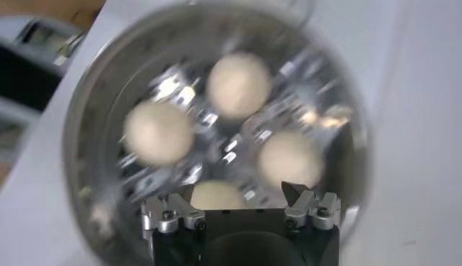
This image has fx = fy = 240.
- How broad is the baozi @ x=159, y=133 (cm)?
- 7.4 cm.
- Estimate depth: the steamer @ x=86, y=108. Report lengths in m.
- 0.227 m.
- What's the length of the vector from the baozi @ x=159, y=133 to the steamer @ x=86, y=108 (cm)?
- 7.1 cm.
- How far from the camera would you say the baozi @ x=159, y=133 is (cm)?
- 25.2 cm.
